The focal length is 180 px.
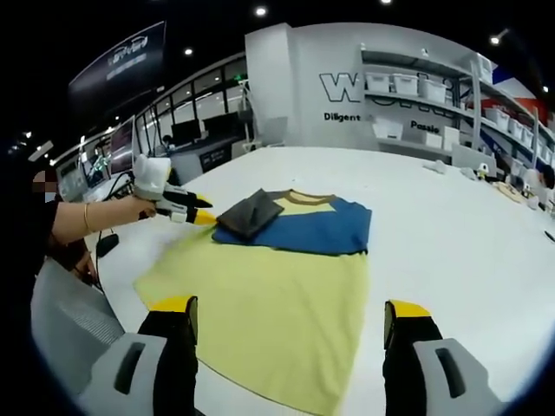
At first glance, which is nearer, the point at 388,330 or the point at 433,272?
the point at 388,330

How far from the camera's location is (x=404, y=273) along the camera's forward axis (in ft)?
0.759

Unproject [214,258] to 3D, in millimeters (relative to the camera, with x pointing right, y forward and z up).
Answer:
(-130, 301, -74)

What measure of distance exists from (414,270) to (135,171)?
48.3 cm

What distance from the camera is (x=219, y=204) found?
490mm

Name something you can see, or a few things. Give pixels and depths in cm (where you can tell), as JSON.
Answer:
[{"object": "sleeve", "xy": [251, 212], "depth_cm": 38.4}, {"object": "grey chair", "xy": [61, 321]}, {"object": "blue chest band", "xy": [303, 230]}]

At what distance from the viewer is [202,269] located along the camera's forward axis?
0.278 meters

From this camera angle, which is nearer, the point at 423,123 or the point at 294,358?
the point at 294,358

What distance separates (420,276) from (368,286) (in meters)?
0.093

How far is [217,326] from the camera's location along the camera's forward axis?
19.0cm

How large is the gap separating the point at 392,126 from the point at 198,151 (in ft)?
7.916

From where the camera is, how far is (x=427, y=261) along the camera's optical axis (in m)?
0.240

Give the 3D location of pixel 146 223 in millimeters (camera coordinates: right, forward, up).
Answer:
(-433, 442, -18)

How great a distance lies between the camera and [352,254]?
0.909 feet

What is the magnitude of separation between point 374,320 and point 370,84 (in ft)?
7.268

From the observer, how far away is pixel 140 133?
4243mm

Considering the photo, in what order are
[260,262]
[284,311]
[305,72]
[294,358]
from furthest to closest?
[305,72], [260,262], [284,311], [294,358]

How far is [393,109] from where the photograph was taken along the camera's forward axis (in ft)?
6.287
